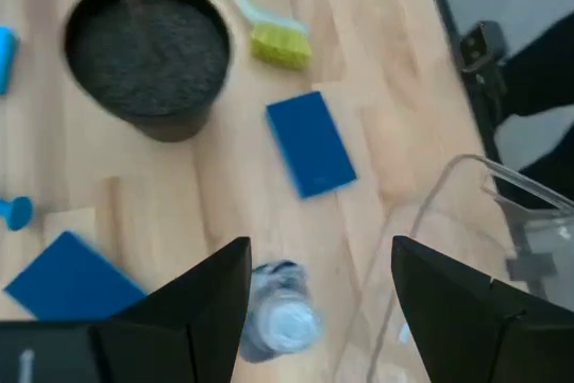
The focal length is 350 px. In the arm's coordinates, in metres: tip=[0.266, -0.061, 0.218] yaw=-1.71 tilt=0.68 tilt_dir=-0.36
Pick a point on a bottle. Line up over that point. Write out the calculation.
Bottle: pixel (284, 326)
Spot straight below the gripper: (263, 288)
Gap right in the picture ≈ -0.003 m
Gap up in the picture ≈ -0.025 m
Picture right, in the arm's axes = (cos(yaw), sin(yaw)) = (cos(-1.71), sin(-1.71)) = (-0.139, -0.990)
Picture up, in the arm's axes = (-sin(yaw), cos(yaw)) = (0.990, -0.139)
Move = gap right × picture right + gap up × picture up = -0.003 × (-0.139, -0.990) + (-0.025) × (0.990, -0.139) = (-0.024, 0.006) m
Goal = tip + move = (0.266, -0.061) + (-0.024, 0.006) = (0.242, -0.055) m
Length of the move = √((-0.024)² + 0.006²) = 0.025 m
Lined up already (within 0.02 m)? 0.025 ≥ 0.02, so no
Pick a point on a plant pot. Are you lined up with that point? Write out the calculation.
Plant pot: pixel (168, 113)
Spot straight below the gripper: (263, 288)
Gap right in the picture ≈ -0.082 m
Gap up in the picture ≈ 0.121 m
Picture right, in the arm's axes = (cos(yaw), sin(yaw)) = (cos(-1.71), sin(-1.71)) = (-0.139, -0.990)
Picture up, in the arm's axes = (-sin(yaw), cos(yaw)) = (0.990, -0.139)
Move = gap right × picture right + gap up × picture up = -0.082 × (-0.139, -0.990) + 0.121 × (0.990, -0.139) = (0.131, 0.064) m
Goal = tip + move = (0.266, -0.061) + (0.131, 0.064) = (0.397, 0.003) m
Length of the move = √(0.131² + 0.064²) = 0.146 m
Lined up (within 0.02 m)? 0.146 ≥ 0.02, so no
